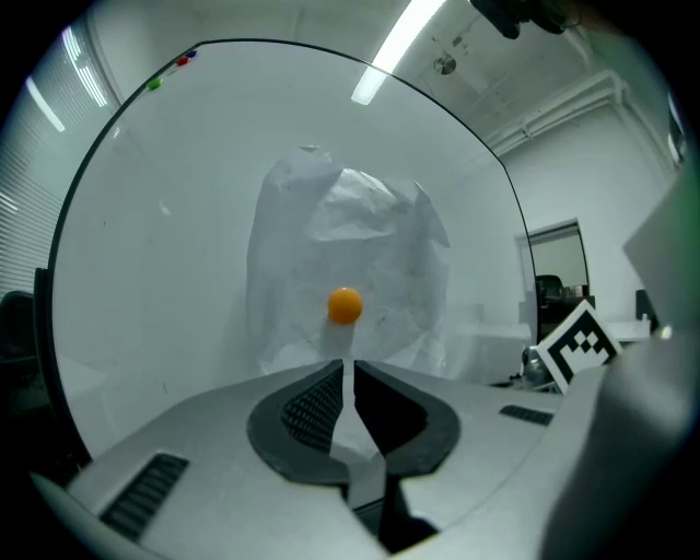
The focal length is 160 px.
Question: How far is the magnet @ (x=345, y=306) located from the spot at (x=278, y=391)? Measure in inches.
Answer: 3.2 in

Question: Judging from the image, how far is the spot at (x=365, y=359) from the spot at (x=327, y=139)? Measure in inches.
Answer: 9.4 in

Question: How much distance separates the camera from the magnet @ (x=345, y=306)? Measure in inches.
Answer: 5.2 in

Question: Estimate the camera's range to the spot at (x=489, y=219). Measure in inches.
Answer: 11.5 in

Question: How far back from the lens is the spot at (x=365, y=359)? Measure in inches.
Answer: 5.5 in

Question: In three-dimensional space, how far apart are the spot at (x=275, y=366) and the spot at (x=307, y=313)? Measure in inches.
Answer: 1.9 in

